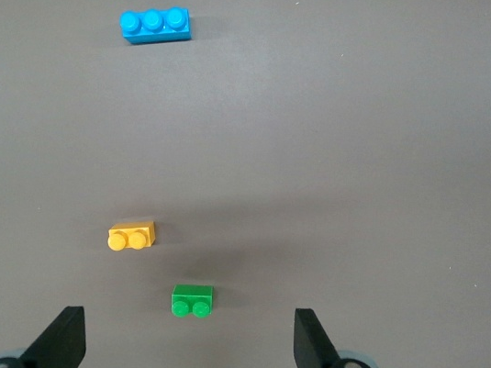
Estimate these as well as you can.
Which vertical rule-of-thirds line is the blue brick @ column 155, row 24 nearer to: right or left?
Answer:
left
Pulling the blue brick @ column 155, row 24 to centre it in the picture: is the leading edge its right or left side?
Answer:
right
